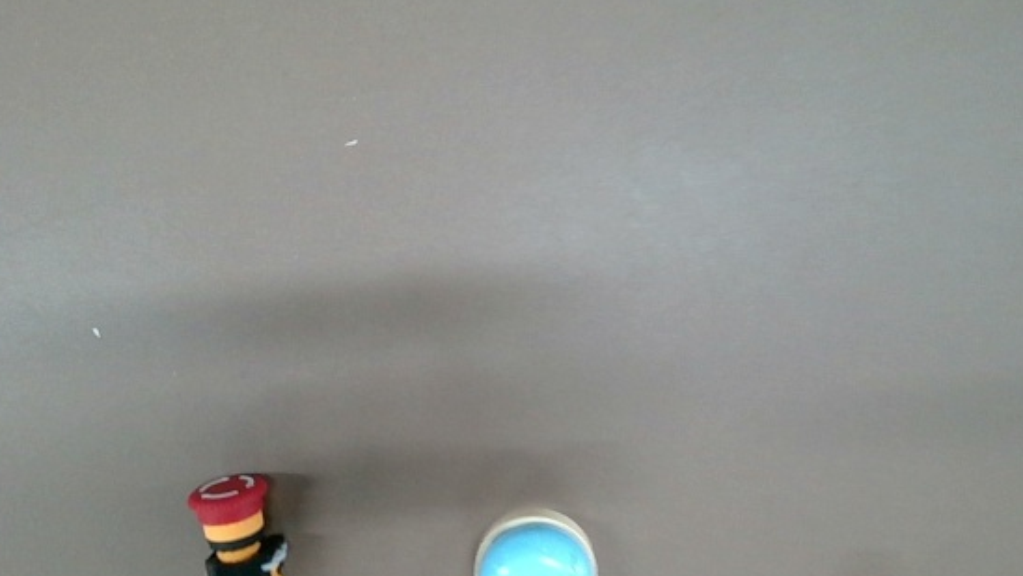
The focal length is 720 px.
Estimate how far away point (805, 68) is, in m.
0.349
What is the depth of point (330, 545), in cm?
39.2
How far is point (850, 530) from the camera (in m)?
0.385
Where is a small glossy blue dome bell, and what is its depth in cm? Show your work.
Position in the image: (535, 562)
Edges: (476, 574), (597, 574)
Size in the image = 597 − 476 = 121 px
Actual size ≈ 6.1 cm
Distance = focal length × actual size ÷ size in the image = 720 × 6.1 ÷ 121 = 36.3 cm
